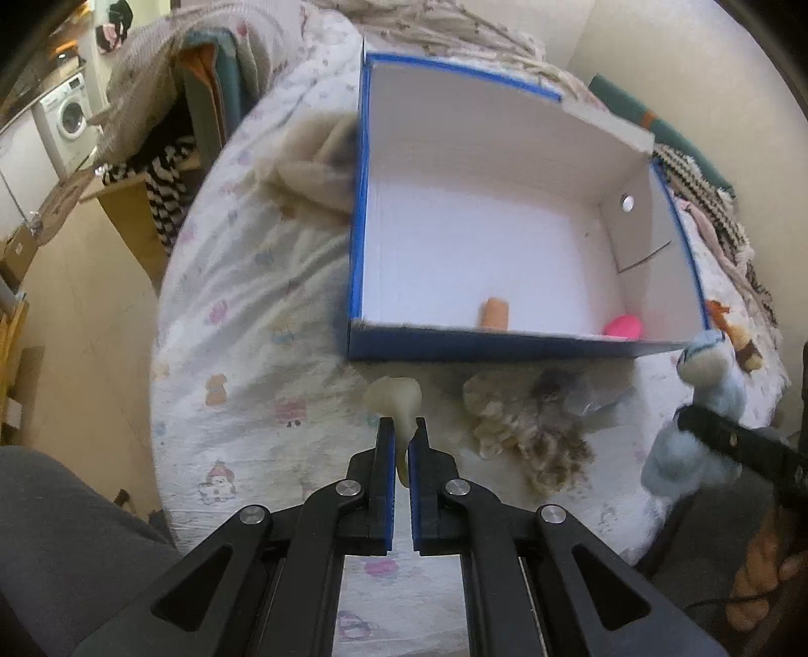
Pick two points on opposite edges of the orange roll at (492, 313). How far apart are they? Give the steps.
True size ≈ 2.8 cm
Edge pixels: (478, 312), (509, 315)
Size in the image = √((509 − 478)² + (315 − 312)²) = 31 px
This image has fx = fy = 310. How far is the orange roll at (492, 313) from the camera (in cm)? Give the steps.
Distance from the camera = focal length × true size ÷ size in the image = 310 × 2.8 ÷ 31 = 28.0 cm
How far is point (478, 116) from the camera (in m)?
0.229
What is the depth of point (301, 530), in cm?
6.2
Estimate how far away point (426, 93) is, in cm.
20.5
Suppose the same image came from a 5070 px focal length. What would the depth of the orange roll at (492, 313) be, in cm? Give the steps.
Distance from the camera = focal length × true size ÷ size in the image = 5070 × 2.8 ÷ 31 = 457.9 cm
